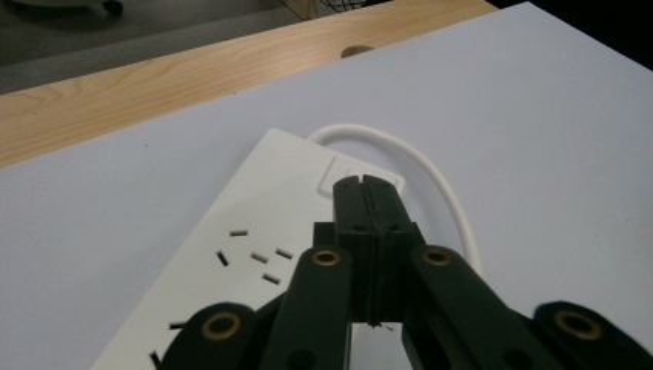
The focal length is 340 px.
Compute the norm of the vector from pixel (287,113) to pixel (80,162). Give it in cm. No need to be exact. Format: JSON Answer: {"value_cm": 13}
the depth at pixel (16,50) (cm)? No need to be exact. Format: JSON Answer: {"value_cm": 119}
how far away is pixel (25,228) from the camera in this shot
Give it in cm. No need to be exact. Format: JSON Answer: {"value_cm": 17}
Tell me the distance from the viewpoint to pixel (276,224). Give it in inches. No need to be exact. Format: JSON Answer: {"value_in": 6}
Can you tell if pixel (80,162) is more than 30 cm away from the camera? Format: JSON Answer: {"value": false}
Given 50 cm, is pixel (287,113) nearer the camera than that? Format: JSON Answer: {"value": true}
